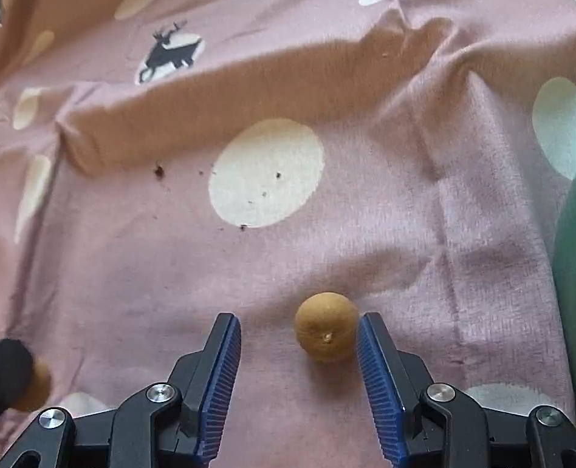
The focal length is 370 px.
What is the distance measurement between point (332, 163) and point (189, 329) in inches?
4.40

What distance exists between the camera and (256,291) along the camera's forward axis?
175mm

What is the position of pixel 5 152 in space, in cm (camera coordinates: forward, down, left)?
(29.7, -8.2, 29.0)

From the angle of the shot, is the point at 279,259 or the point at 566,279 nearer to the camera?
the point at 566,279

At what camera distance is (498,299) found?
0.388 ft

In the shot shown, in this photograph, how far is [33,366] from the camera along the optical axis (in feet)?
0.334

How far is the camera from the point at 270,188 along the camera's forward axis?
0.653ft

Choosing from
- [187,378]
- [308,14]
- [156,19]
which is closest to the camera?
[187,378]

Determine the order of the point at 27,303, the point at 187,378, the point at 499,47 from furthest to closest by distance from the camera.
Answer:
1. the point at 27,303
2. the point at 499,47
3. the point at 187,378

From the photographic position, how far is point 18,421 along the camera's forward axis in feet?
0.519

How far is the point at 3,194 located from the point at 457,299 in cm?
36.5

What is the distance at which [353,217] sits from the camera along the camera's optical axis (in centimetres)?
17.5

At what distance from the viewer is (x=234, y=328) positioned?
0.111 meters

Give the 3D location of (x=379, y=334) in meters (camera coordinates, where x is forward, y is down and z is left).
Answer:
(0.104, 0.029, -0.026)

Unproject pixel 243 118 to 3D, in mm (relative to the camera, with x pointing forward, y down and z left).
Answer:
(222, -71, 28)

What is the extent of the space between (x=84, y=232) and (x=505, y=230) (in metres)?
0.241

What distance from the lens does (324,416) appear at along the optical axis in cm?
13.9

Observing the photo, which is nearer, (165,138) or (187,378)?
(187,378)

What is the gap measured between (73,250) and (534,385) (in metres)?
0.260

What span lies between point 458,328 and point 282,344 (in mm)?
75

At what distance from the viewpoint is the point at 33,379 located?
100 millimetres

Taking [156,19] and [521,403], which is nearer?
[521,403]
